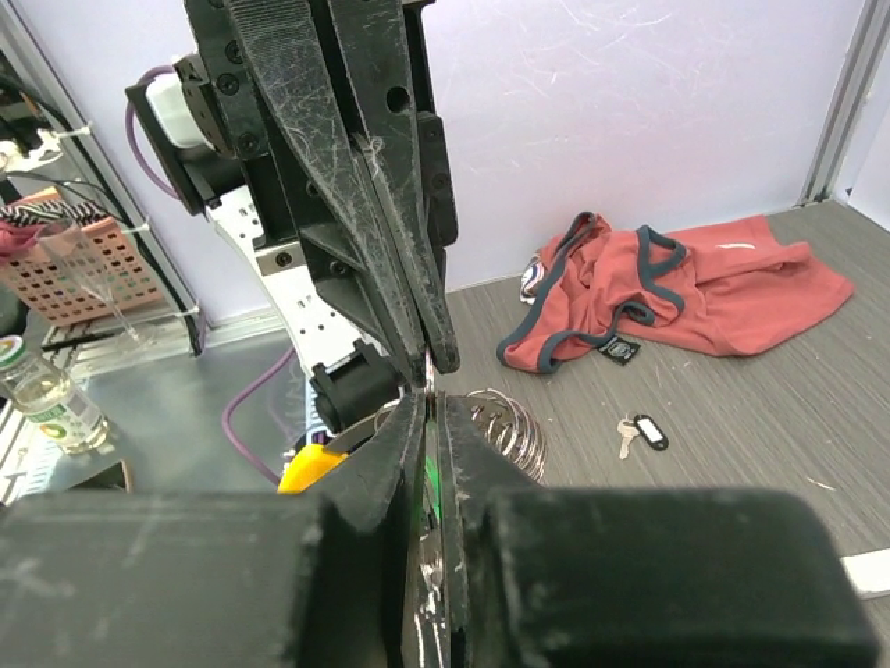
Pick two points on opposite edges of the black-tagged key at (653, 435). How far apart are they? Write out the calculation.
True span ≈ 4.5 cm
Edge pixels: (637, 416), (665, 449)
Apparent span = √((665 - 637)² + (449 - 416)²) = 43 px
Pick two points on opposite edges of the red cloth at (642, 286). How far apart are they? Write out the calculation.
True span ≈ 37.6 cm
Edge pixels: (538, 295), (832, 271)
Apparent span = √((832 - 538)² + (295 - 271)²) = 295 px
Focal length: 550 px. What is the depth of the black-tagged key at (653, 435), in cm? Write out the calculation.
Distance = focal length × true span / apparent span = 550 × 4.5 / 43 = 57.6 cm
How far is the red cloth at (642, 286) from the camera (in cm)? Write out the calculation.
Distance = focal length × true span / apparent span = 550 × 37.6 / 295 = 70.1 cm
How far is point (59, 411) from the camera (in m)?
0.657
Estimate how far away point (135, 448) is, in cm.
70.3
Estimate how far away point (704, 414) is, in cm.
60.1
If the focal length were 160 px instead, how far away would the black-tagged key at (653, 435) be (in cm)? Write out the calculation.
Distance = focal length × true span / apparent span = 160 × 4.5 / 43 = 16.7 cm
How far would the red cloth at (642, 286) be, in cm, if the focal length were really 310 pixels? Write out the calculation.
Distance = focal length × true span / apparent span = 310 × 37.6 / 295 = 39.5 cm
